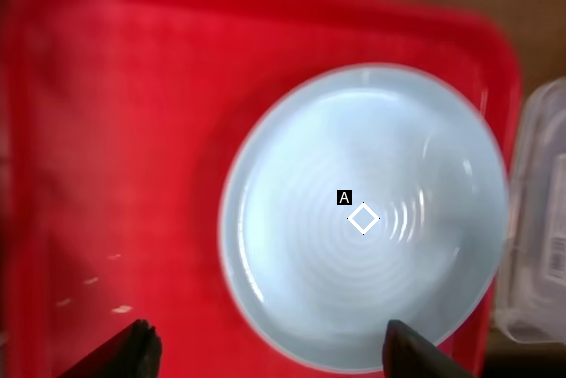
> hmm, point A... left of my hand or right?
right
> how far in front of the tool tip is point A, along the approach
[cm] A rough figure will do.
roughly 14 centimeters
